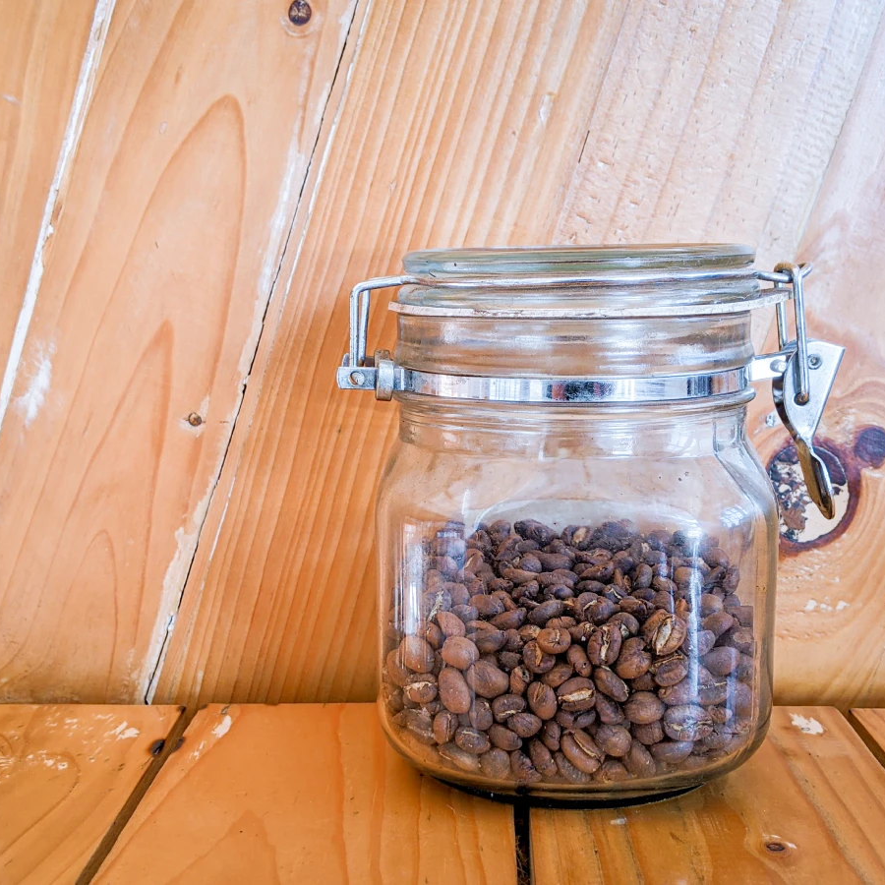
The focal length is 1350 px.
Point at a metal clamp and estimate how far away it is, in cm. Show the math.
Pixel: (782, 369)
Edges: (353, 335), (834, 374)
Span in pixels = √((834 − 353)² + (374 − 335)²) = 483 px
Physical span ≈ 13.2 cm
Distance = focal length × physical span ÷ span in pixels = 1350 × 13.2 ÷ 483 = 36.9 cm
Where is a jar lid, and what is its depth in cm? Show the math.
Pixel: (581, 282)
Edges: (401, 288), (782, 292)
Span in pixels = √((782 − 401)² + (292 − 288)²) = 381 px
Physical span ≈ 9.6 cm
Distance = focal length × physical span ÷ span in pixels = 1350 × 9.6 ÷ 381 = 34.0 cm
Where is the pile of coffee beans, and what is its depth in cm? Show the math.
Pixel: (571, 652)
Edges: (388, 652), (754, 655)
Span in pixels = √((754 − 388)² + (655 − 652)²) = 366 px
Physical span ≈ 9.2 cm
Distance = focal length × physical span ÷ span in pixels = 1350 × 9.2 ÷ 366 = 33.9 cm
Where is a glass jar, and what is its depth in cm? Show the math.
Pixel: (579, 515)
Edges: (560, 803), (598, 251)
Span in pixels = √((598 − 560)² + (803 − 251)²) = 553 px
Physical span ≈ 14.3 cm
Distance = focal length × physical span ÷ span in pixels = 1350 × 14.3 ÷ 553 = 34.9 cm
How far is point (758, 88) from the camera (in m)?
0.416
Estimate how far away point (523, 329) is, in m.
0.346
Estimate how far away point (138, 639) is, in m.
0.441
